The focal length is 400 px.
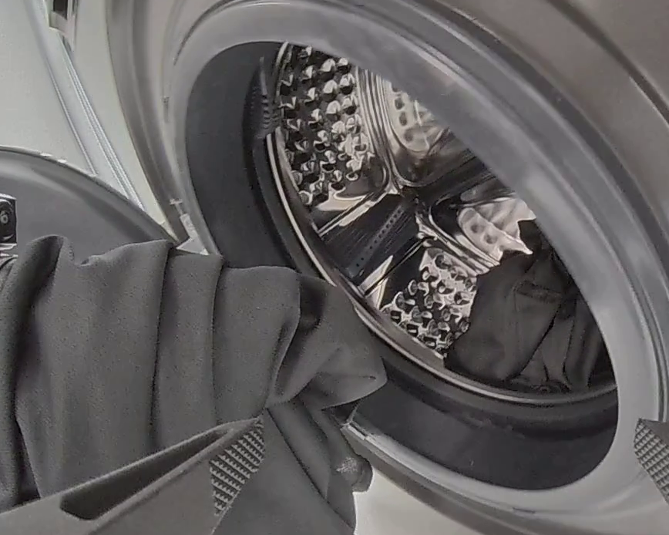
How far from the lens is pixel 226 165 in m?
0.282

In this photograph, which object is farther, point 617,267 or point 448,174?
point 448,174

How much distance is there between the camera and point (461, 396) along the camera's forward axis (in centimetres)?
31.2

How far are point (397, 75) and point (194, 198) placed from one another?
21.7cm

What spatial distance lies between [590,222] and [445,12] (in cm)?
5.8

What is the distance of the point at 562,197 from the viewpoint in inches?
3.06

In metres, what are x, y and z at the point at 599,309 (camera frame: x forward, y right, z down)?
(0.088, 0.066, 0.012)

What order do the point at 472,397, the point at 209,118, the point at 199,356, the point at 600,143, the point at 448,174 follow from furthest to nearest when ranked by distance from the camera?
the point at 448,174, the point at 472,397, the point at 209,118, the point at 199,356, the point at 600,143

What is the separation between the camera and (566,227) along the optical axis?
0.266ft

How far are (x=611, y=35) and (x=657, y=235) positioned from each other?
0.044 metres

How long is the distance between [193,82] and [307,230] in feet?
0.680

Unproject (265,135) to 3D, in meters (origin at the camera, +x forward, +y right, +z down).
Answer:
(0.277, -0.051, -0.091)

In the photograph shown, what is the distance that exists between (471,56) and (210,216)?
0.815ft

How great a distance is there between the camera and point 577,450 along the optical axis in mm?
192

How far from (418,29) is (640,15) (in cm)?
4.9

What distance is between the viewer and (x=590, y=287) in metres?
0.086

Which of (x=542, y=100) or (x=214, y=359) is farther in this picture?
(x=214, y=359)

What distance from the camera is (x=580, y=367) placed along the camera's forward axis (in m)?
0.240

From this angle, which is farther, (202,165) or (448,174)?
(448,174)

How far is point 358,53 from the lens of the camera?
0.314 ft

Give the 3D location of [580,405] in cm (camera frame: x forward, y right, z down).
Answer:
(21.6, 15.0, 9.2)

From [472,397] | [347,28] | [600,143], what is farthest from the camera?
[472,397]

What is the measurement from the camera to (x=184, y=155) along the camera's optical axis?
244mm
